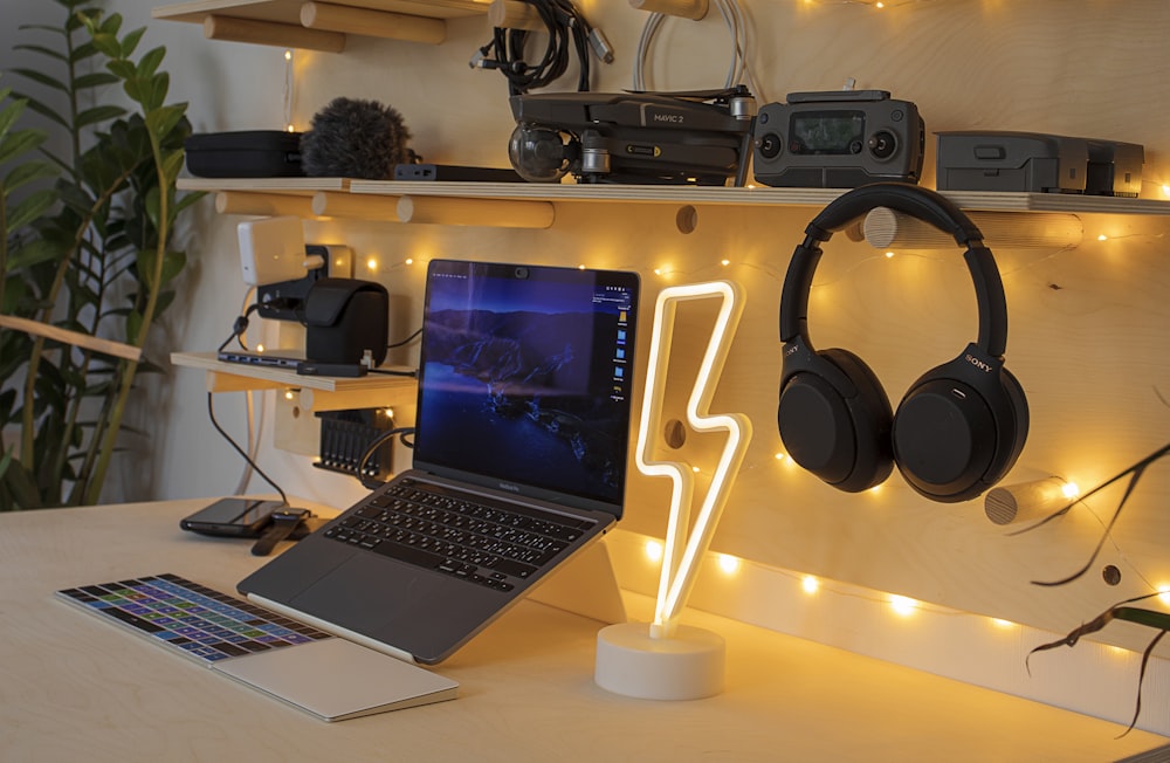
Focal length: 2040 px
What's the distance from my viewpoint to the headphone headband, in m?
Answer: roughly 1.31 m
Give me the depth of the wooden dowel near x=986, y=221. Give it in m.
Answer: roughly 1.37 m
How far apart, point to point, are the laptop near x=480, y=464 and the black headphones near x=933, y=410, in m?
Answer: roughly 0.52 m
What distance separates the wooden dowel near x=986, y=221 from the headphone headband near x=919, y=211, in m?
Answer: roughly 0.08 m
Taking the black headphones near x=933, y=410 as the closer one, how much farther is the laptop near x=480, y=464, in m?
Answer: roughly 0.42 m
For this image, determine the depth of the spot at x=614, y=356. Give it in m.
Answer: roughly 1.62 m
Which sits in front relative to the camera, the spot at x=1040, y=115 or the spot at x=646, y=506?
Answer: the spot at x=1040, y=115
depth of the spot at x=604, y=510
Give it in m.
Answer: roughly 1.61 m
